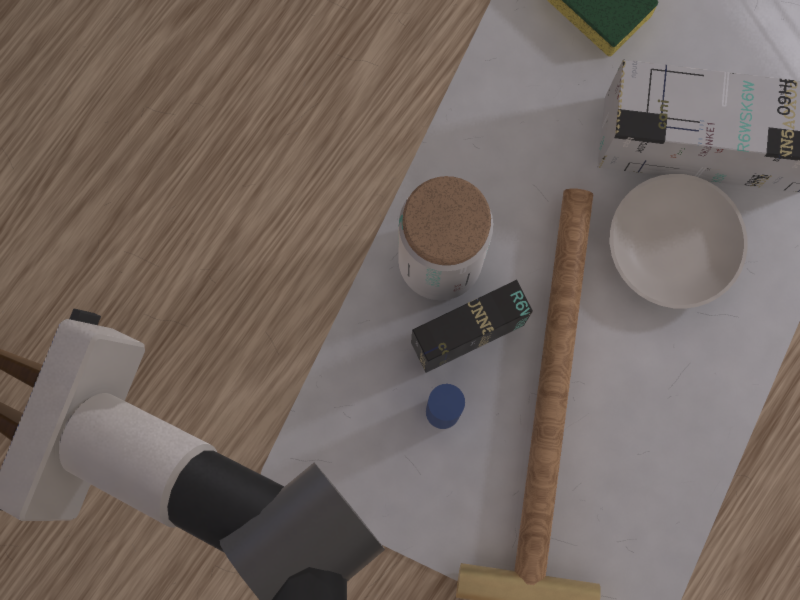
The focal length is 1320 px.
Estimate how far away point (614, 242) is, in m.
1.077
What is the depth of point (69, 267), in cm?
109.5
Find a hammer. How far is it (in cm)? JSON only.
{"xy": [545, 432], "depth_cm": 104.5}
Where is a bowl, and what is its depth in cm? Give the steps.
Pixel: (678, 241)
Edges: (610, 241), (746, 241)
Size in the image = 746 - 610 = 136 px
True size ~ 11.1 cm
Distance from the camera = focal length * true size / size in the image = 1320 * 11.1 / 136 = 107.7 cm
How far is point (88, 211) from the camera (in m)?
1.104
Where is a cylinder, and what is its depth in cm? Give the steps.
Pixel: (445, 406)
Edges: (428, 398), (460, 414)
Size in the image = sqrt((460 - 428)**2 + (414 - 398)**2) = 36 px
True size ~ 2.7 cm
Distance from the camera = focal length * true size / size in the image = 1320 * 2.7 / 36 = 99.0 cm
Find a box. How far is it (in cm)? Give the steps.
Pixel: (471, 326)
Edges: (416, 352), (526, 299)
Size in the image = sqrt((526 - 416)**2 + (352 - 299)**2) = 122 px
True size ~ 9.4 cm
Distance from the camera = focal length * true size / size in the image = 1320 * 9.4 / 122 = 101.7 cm
